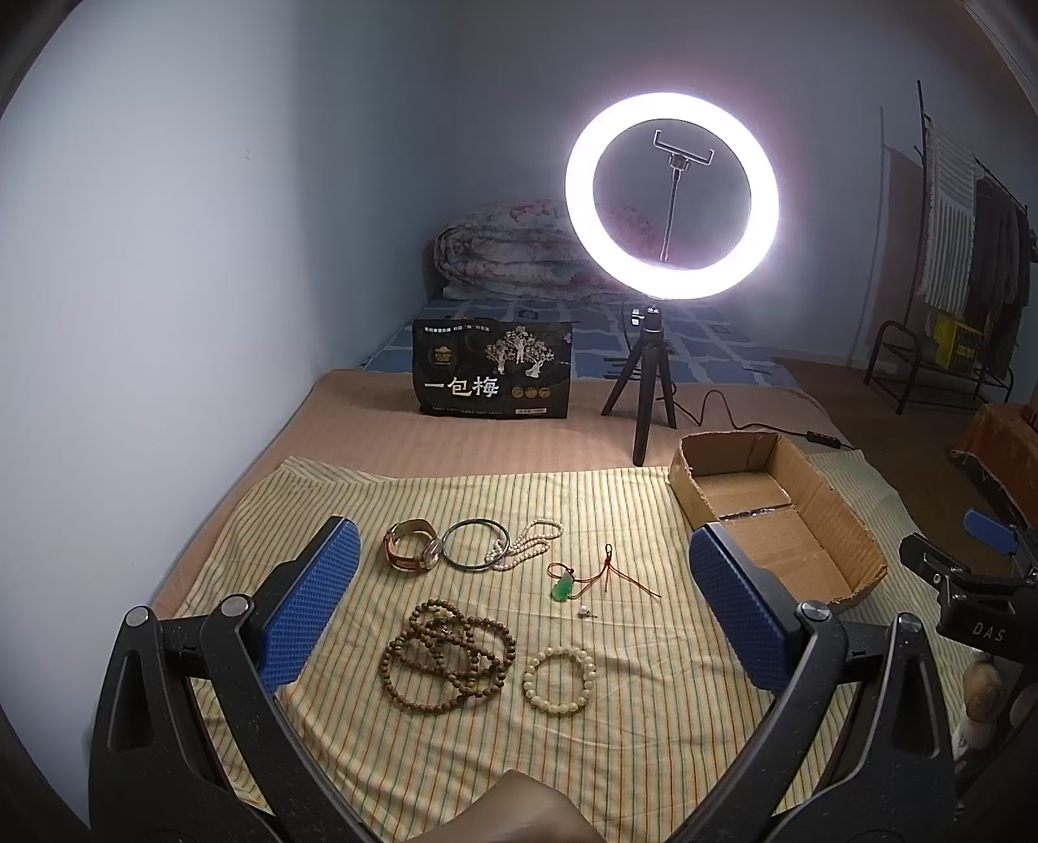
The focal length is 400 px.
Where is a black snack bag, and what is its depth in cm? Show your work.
Pixel: (470, 367)
Endpoints: (412, 364), (569, 371)
Apparent size = sqrt((569 - 412)**2 + (371 - 364)**2) = 157 px
Physical size ~ 23.4 cm
Depth = focal length * physical size / apparent size = 400 * 23.4 / 157 = 59.6 cm
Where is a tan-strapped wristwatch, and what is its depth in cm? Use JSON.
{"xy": [416, 525], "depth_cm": 39.8}
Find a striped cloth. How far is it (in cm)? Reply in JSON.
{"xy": [672, 709], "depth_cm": 22.9}
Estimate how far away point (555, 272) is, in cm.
122.2
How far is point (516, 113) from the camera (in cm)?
132.0
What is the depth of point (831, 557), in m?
0.33
